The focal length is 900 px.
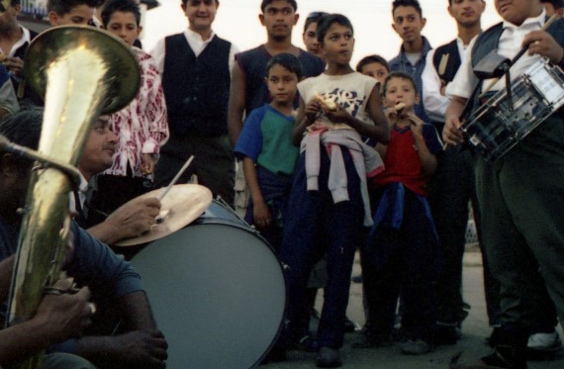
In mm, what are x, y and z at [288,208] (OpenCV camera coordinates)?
(38, 128, 4978)

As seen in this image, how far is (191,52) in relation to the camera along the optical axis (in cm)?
574

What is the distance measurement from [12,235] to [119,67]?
2.05ft

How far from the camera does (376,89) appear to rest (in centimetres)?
509

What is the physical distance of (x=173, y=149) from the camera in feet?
18.4

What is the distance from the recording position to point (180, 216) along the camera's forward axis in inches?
131

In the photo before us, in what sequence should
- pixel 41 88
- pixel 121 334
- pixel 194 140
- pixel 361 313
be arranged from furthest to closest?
pixel 361 313, pixel 194 140, pixel 121 334, pixel 41 88

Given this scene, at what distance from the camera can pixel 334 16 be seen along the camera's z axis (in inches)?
206

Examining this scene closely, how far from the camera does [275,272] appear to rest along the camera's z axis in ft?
12.3

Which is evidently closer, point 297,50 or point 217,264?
point 217,264

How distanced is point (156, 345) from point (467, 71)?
2.66 meters

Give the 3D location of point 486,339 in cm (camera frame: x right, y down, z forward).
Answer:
(123, 93, 542)

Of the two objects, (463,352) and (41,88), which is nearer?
(41,88)

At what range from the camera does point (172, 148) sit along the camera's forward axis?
561 centimetres

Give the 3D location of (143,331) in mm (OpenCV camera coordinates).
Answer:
(-403, 430, 2719)

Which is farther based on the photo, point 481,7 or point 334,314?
point 481,7

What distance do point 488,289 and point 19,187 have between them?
3536mm

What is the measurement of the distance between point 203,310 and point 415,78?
128 inches

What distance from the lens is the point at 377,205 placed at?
5276mm

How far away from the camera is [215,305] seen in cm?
359

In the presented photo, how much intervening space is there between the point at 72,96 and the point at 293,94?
10.4ft

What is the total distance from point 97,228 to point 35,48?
0.99 metres

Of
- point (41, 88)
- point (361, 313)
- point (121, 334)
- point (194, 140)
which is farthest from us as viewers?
point (361, 313)
